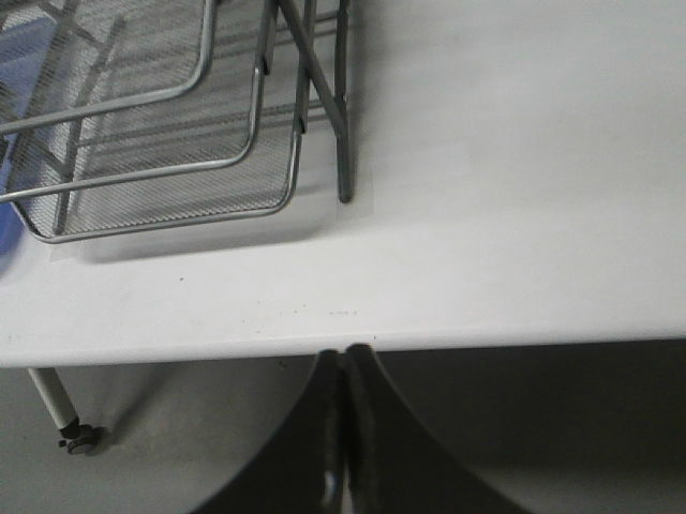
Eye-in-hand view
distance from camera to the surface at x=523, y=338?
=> 13.3 in
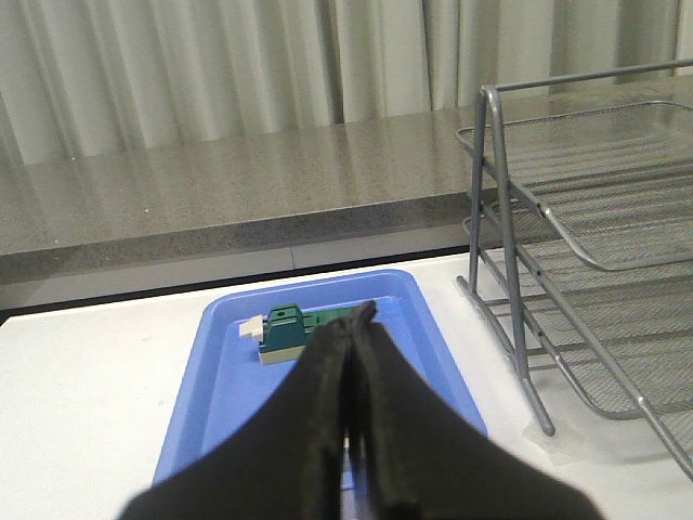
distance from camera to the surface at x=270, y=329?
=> 22.0 in
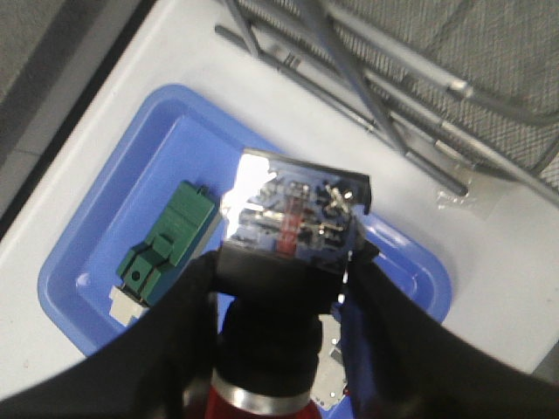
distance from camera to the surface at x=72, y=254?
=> 16.9 in
